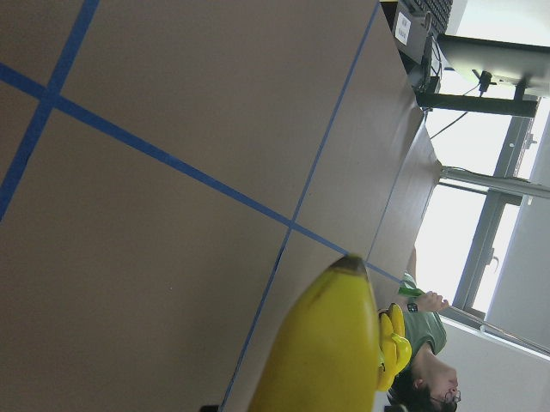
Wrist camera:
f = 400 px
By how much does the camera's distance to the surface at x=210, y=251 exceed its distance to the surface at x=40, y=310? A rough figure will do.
Subtracting the depth of the surface at x=40, y=310 from that of the surface at x=210, y=251 gives 15 cm.
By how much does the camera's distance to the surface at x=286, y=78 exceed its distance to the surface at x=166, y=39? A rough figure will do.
Subtracting the depth of the surface at x=166, y=39 from that of the surface at x=286, y=78 gives 16 cm.
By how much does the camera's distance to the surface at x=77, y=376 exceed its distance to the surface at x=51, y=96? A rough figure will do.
Subtracting the depth of the surface at x=51, y=96 from that of the surface at x=77, y=376 gives 8 cm.
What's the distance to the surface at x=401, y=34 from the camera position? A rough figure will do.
Looking through the camera, the surface at x=401, y=34 is about 87 cm away.
